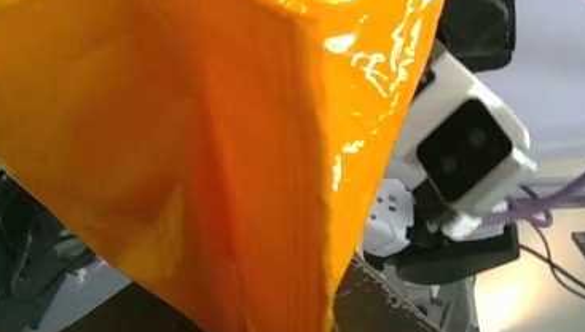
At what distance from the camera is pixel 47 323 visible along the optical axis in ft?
0.399

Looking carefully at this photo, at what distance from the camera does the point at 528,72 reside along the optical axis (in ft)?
2.824

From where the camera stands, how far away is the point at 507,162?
312mm

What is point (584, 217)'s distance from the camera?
3.264 ft

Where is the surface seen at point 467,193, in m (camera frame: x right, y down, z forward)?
(0.083, 0.013, 0.323)

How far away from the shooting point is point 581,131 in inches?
35.98

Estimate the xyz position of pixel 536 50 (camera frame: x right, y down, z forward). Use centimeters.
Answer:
(30.7, -14.5, 84.2)

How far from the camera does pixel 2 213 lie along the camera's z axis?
536 millimetres

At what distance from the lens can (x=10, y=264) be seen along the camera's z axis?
107 mm

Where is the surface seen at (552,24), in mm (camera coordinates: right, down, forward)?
(320, -173, 821)

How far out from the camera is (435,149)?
334mm

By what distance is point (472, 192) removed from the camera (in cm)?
32.1
